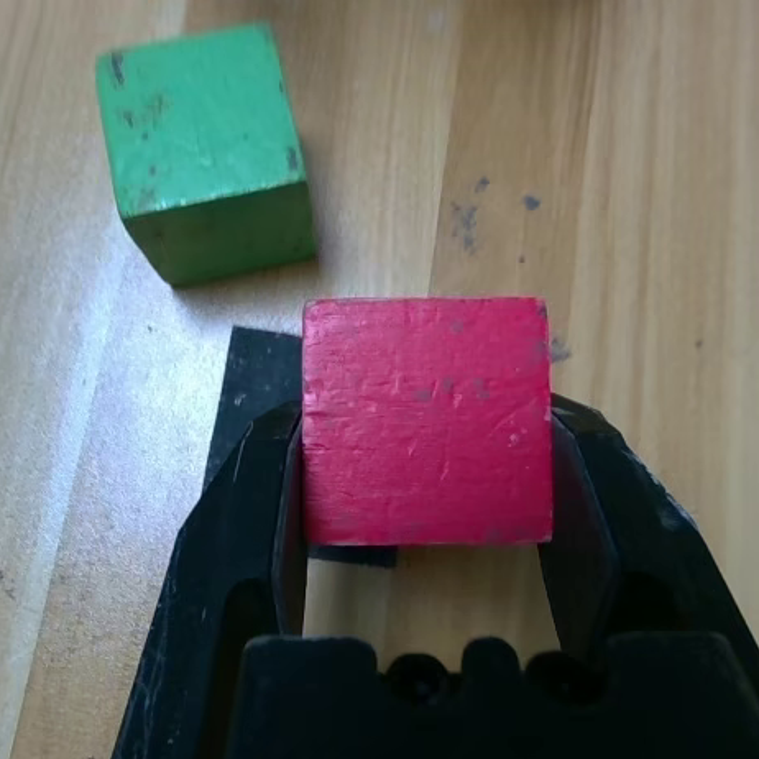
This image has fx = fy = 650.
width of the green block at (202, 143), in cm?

roughly 3.9cm

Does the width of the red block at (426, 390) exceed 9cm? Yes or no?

no

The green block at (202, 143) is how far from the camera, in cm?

roughly 13.3cm

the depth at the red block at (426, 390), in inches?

roughly 4.1in

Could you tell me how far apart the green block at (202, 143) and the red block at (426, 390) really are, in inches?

roughly 2.8in

